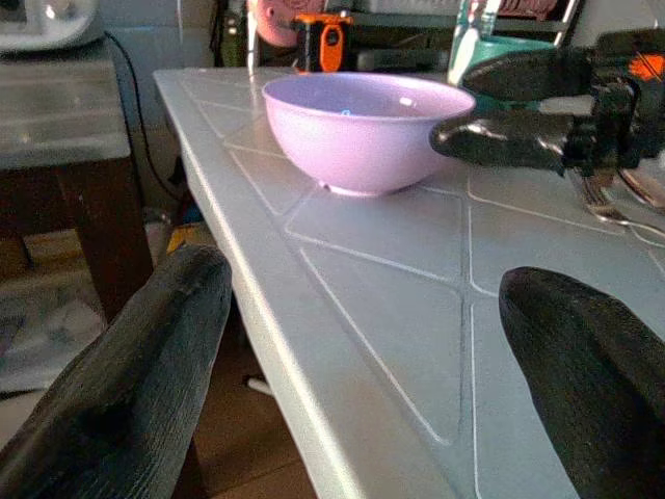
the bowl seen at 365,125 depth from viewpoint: 22 cm
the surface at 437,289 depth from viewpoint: 20 cm
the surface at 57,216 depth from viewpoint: 39 cm
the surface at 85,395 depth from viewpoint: 6 cm
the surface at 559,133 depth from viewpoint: 18 cm
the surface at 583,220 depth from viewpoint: 27 cm
